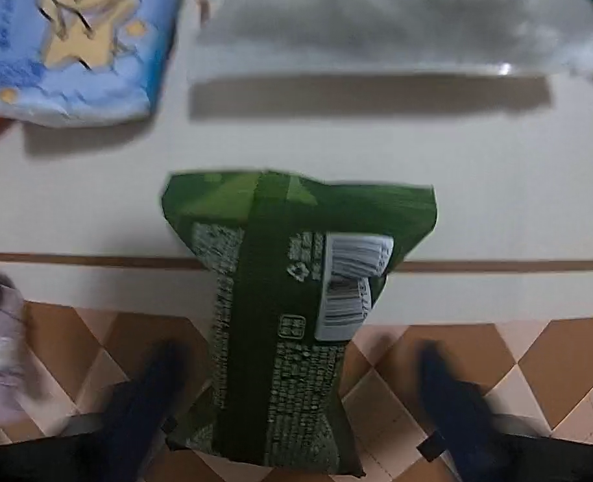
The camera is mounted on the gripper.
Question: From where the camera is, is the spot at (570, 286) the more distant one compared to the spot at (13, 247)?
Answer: no

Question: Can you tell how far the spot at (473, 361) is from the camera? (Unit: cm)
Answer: 12.2

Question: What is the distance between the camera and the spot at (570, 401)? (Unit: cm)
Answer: 12.2

